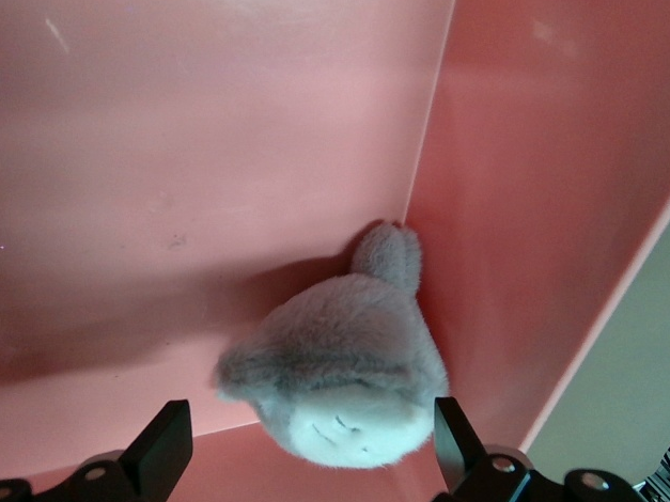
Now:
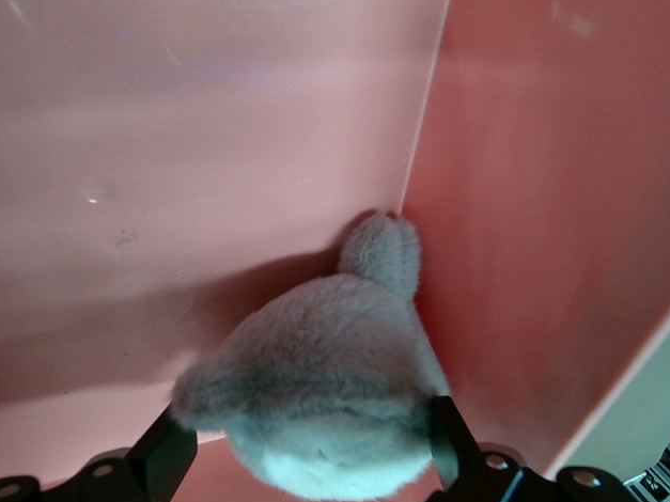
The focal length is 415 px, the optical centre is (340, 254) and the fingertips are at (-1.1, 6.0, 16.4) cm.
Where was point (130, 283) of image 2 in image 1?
[180, 280]
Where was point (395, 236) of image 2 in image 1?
[400, 242]
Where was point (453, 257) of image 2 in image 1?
[449, 259]
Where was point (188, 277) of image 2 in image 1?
[226, 275]
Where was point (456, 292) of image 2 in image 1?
[452, 289]
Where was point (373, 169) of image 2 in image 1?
[381, 184]
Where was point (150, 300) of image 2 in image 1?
[194, 294]
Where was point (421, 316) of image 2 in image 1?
[422, 310]
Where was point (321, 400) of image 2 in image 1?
[339, 373]
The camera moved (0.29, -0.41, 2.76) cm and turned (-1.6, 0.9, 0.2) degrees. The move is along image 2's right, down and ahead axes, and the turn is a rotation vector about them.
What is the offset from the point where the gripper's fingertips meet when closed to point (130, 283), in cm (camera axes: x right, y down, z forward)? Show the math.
Match in image 1: (180, 280)
Lens distortion: small
Without the rotation = (180, 280) rotated by (1.6, -0.9, -0.2) degrees = (173, 269)
Parallax in x = 173 - 130 = 43 px
Pixels from centre = 173 - 340 = -167 px
Depth = (focal length × move right - pixels from centre × move ahead) / parallax = (415 × 0.29 - (-167) × 2.76) / 43 = (120.35 - (-460.92)) / 43 = 581.27 / 43 = 13.5 cm
Right of the camera = (x - centre x) × depth / focal length = (130 - 340) × 13.5 / 415 = -6.8 cm
Down from the camera = (y - centre y) × depth / focal length = (283 - 254) × 13.5 / 415 = 0.9 cm
Offset = (right, down, depth) - fingertips = (-6.8, 0.9, 13.5) - (-1.1, 6.0, 16.4) = (-5.7, -5.1, -2.9) cm
If I closed now, would that point be between the fingertips? no
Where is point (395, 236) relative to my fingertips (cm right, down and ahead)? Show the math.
Match in image 1: (400, 242)
Lens distortion: small
Without the rotation = (400, 242) rotated by (1.6, -0.9, -0.2) degrees = (393, 230)
Parallax in y = 230 - 236 = -6 px, too small to triangulate
Estimated depth ≈ 15.7 cm
Right of the camera = (x - centre x) × depth / focal length = (395 - 340) × 15.7 / 415 = 2.1 cm
Down from the camera = (y - centre y) × depth / focal length = (236 - 254) × 15.7 / 415 = -0.7 cm
Offset = (right, down, depth) - fingertips = (2.1, -0.7, 15.7) - (-1.1, 6.0, 16.4) = (3.2, -6.7, -0.7) cm
If I closed now, would that point be between the fingertips? no
